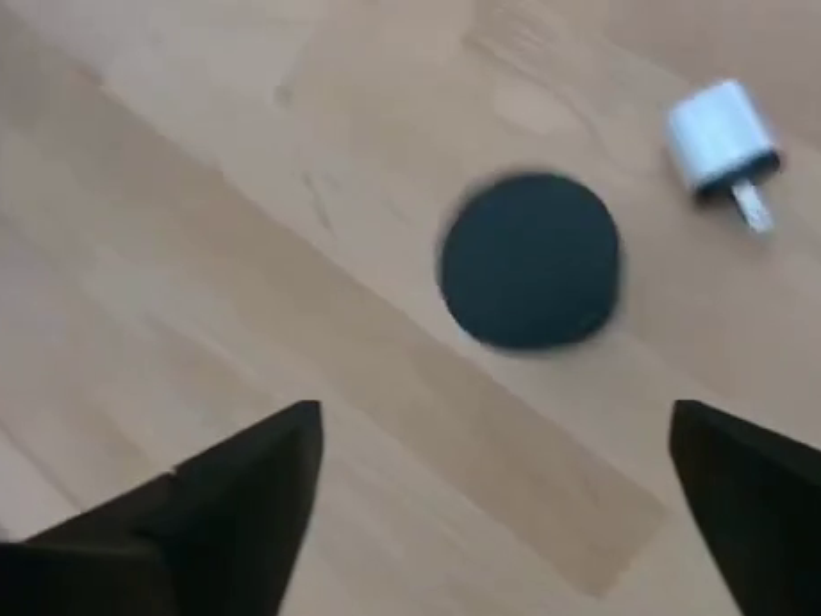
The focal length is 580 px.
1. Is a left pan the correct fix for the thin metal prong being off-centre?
no
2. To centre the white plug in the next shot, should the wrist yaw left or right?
right
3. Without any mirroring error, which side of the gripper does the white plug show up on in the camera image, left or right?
right
